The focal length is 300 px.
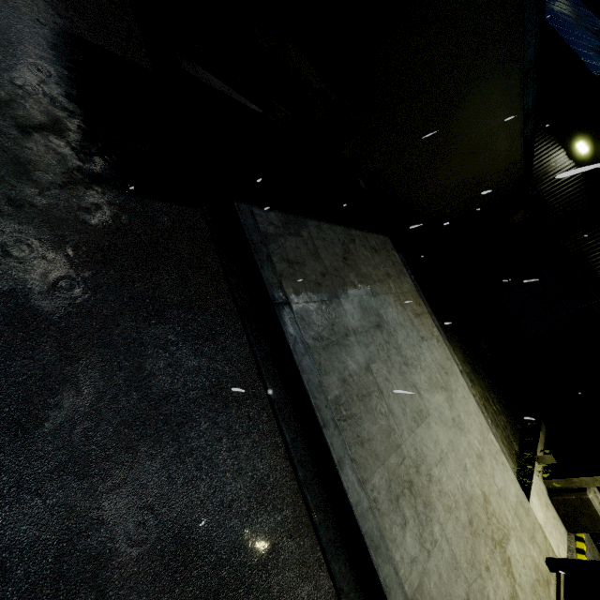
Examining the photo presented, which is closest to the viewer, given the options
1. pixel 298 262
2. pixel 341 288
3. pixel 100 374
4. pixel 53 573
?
pixel 53 573

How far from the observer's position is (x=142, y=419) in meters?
2.69

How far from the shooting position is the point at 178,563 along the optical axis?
2404 mm

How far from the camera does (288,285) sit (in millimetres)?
4516

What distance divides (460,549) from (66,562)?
4.98m

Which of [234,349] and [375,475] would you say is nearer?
[234,349]

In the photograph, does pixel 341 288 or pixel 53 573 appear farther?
pixel 341 288

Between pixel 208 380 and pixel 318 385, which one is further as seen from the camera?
pixel 318 385

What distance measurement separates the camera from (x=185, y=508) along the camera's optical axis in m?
2.60

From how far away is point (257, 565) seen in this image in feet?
9.10

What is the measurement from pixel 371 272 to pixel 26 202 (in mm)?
5717

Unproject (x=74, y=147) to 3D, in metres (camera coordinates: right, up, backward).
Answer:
(-2.61, 1.76, -3.47)

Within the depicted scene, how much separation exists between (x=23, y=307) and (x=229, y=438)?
218cm

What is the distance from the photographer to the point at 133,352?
2896mm

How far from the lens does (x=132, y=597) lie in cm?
215

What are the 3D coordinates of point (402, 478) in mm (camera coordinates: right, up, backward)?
(1458, -2537, -4262)

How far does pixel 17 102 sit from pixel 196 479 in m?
4.37

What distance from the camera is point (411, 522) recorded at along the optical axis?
156 inches

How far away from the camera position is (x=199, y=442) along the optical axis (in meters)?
2.92

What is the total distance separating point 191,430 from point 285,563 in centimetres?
160

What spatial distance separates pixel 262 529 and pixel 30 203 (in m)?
3.88

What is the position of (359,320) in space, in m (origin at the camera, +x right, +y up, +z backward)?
(1.08, -0.37, -5.43)

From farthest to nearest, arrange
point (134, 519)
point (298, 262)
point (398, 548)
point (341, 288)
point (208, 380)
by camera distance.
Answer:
1. point (341, 288)
2. point (298, 262)
3. point (398, 548)
4. point (208, 380)
5. point (134, 519)
